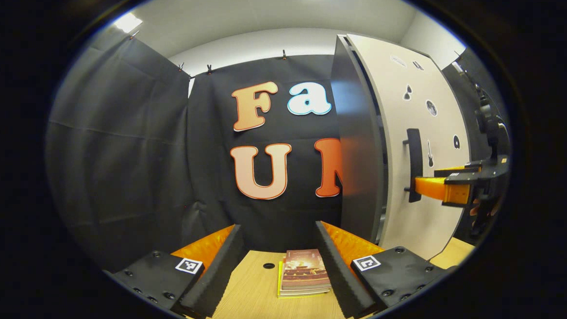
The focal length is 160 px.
distance camera to the spot at (180, 239)	22.6 inches
distance camera to the spot at (395, 194)	10.1 inches
distance camera to the spot at (266, 268)	22.4 inches
distance camera to the spot at (219, 201)	31.3 inches
distance camera to the spot at (178, 116)	27.9 inches
distance camera to the spot at (172, 91)	25.2 inches
distance the spot at (178, 116) to the spot at (266, 73)	24.0 inches
lens-to-spot at (266, 73) distance	32.6 inches
